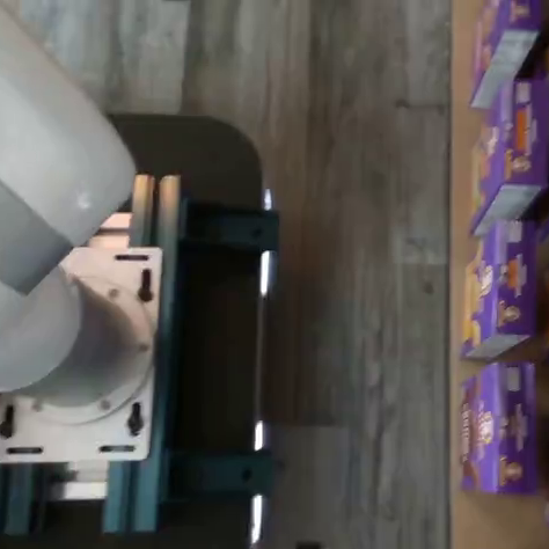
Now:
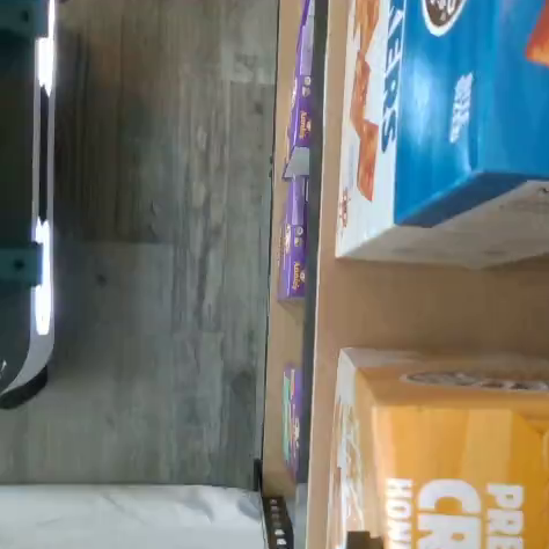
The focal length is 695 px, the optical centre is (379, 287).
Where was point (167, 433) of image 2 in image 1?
out of view
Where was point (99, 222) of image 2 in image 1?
[279, 407]
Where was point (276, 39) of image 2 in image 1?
[443, 223]
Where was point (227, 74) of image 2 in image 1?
[398, 258]
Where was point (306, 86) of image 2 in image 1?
[501, 277]
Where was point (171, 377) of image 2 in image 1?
out of view
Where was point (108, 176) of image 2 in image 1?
[288, 361]
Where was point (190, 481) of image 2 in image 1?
out of view
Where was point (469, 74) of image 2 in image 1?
out of view
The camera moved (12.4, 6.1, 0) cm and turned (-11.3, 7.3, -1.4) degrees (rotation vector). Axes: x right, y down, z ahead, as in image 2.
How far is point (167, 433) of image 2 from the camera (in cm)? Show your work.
In image 1: out of view, so can't triangulate
Estimated depth ≈ 101.1 cm
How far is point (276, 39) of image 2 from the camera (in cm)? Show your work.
In image 1: (443, 223)
Lens distortion: small
With the camera's turn undone = (443, 223) rotated by (11.3, -7.3, 1.4) degrees = (358, 81)
Parallax in x = 358 - 276 = 82 px
Pixels from centre = 358 - 379 = -21 px
Depth = (focal length × move right - pixels from centre × move ahead) / parallax = (695 × 12.4 - (-21) × 0) / 82 = (8618 - 0) / 82 = 8618 / 82 = 105.1 cm
